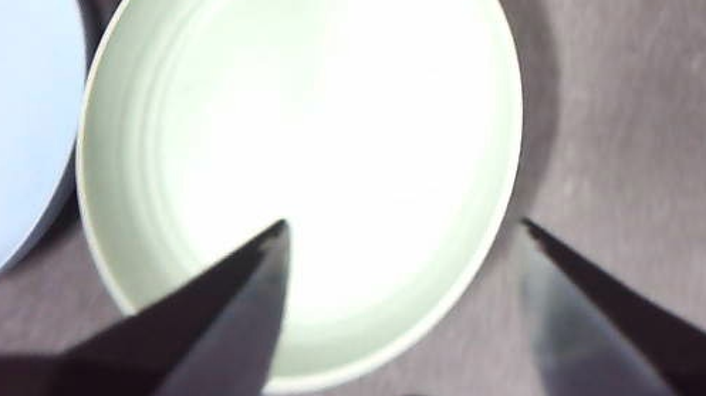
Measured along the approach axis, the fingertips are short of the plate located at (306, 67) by 157 mm.
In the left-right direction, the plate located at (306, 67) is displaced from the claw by 43 mm left.
